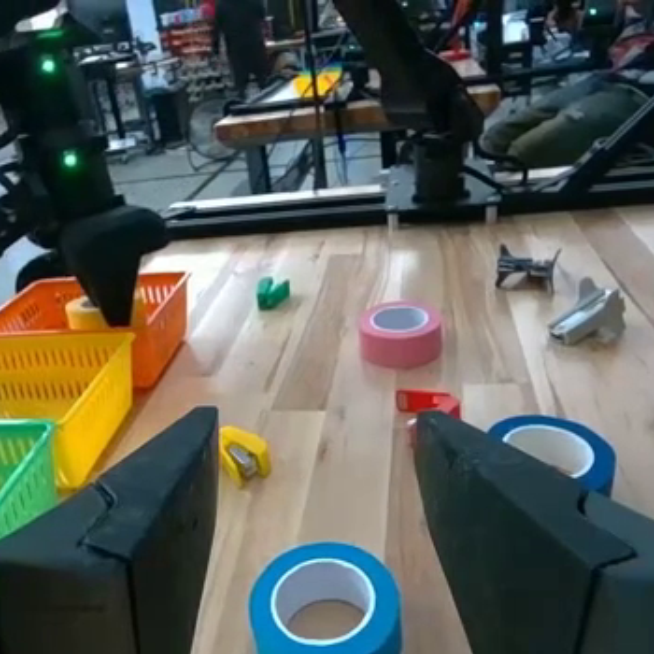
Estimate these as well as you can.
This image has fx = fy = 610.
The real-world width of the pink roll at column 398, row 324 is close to 5.8 cm.
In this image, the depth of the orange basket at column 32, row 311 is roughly 53.2 cm.
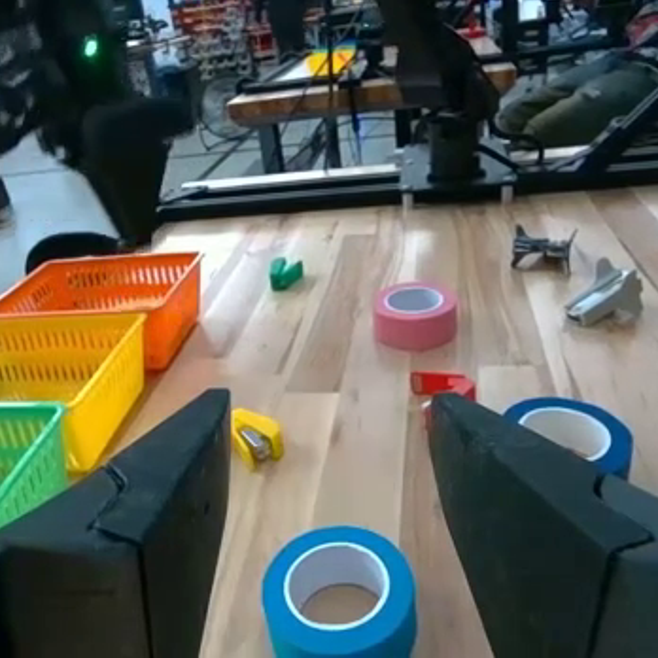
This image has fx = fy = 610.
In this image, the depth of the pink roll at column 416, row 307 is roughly 46.2 cm.
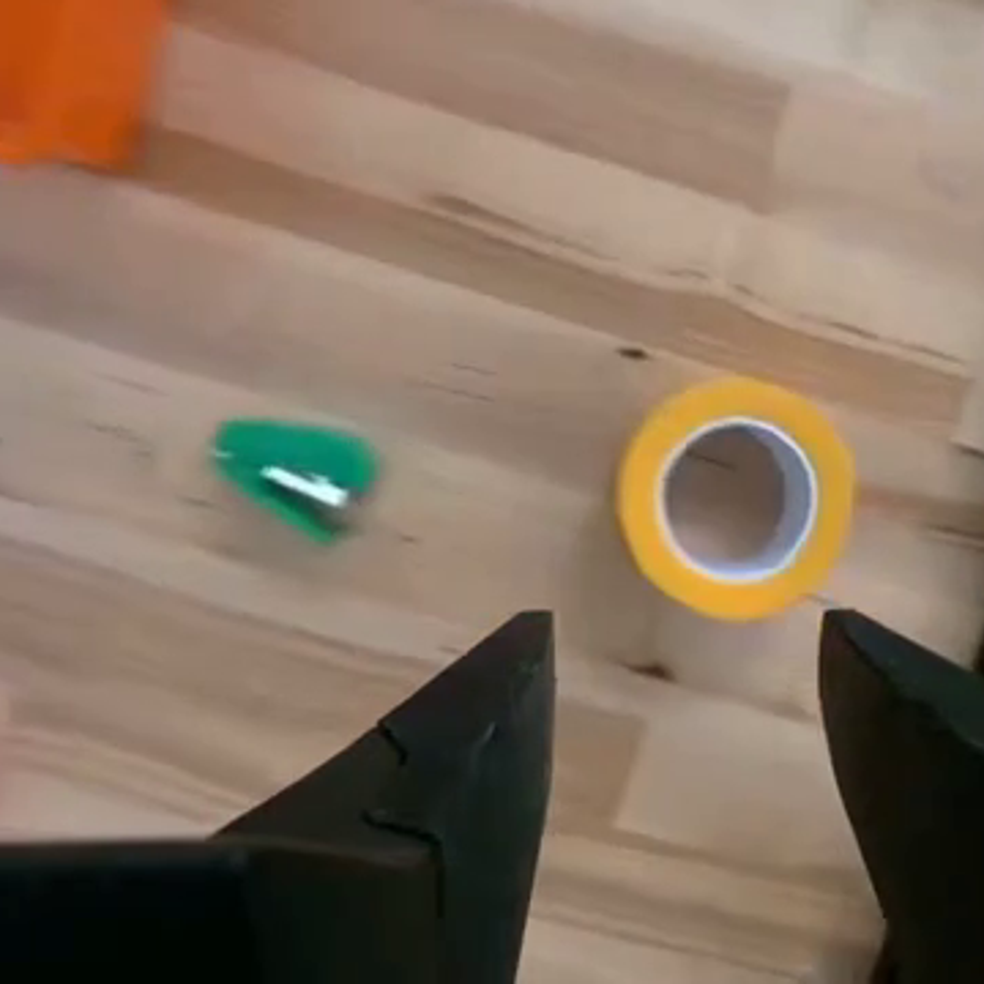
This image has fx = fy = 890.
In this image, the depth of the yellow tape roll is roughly 23.2 cm.
